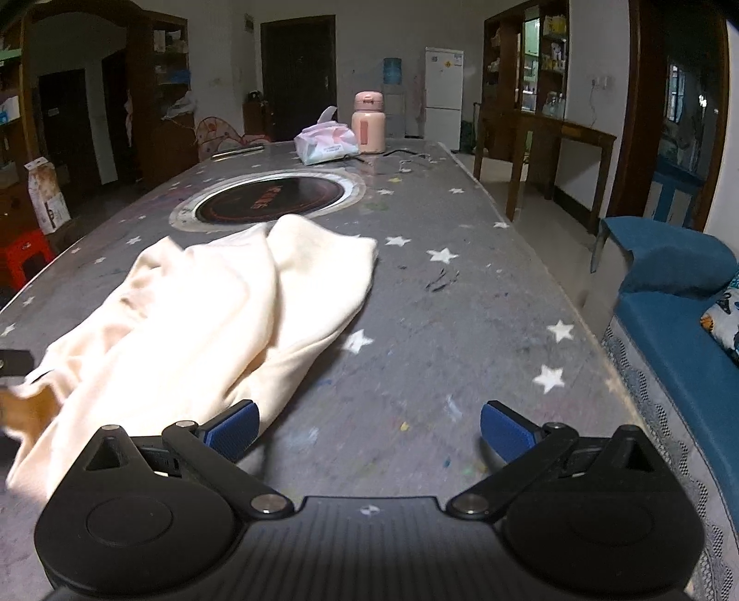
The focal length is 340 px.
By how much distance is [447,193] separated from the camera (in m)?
0.48

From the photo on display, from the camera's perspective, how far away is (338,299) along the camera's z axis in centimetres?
24.2

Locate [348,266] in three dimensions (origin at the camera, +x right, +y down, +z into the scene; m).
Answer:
(-0.016, -0.043, 0.274)

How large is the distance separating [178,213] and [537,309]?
51.0 centimetres

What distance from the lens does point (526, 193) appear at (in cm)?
274.8

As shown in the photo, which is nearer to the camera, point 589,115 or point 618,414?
point 618,414

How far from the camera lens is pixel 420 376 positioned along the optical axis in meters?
0.20

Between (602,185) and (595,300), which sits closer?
(595,300)

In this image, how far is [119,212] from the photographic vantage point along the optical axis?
20.27 inches

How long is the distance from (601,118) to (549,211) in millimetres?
913

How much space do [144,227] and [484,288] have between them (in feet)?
1.57

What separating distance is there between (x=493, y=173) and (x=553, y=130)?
1668mm

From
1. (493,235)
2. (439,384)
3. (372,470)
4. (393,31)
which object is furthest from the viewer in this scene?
(393,31)

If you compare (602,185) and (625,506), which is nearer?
(625,506)

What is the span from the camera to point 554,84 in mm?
2287

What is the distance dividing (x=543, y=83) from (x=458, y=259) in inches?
134.76

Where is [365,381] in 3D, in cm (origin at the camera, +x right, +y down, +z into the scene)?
(-0.2, 3.5, 19.8)

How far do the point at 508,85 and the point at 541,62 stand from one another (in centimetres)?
108.2

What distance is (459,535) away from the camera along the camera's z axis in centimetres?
4.7

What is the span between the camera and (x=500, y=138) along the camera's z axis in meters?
3.62

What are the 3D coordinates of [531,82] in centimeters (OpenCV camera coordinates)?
(205.9, -300.8, 321.1)

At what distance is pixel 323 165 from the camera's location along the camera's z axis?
63.5cm

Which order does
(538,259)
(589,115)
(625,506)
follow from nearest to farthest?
(625,506) < (538,259) < (589,115)
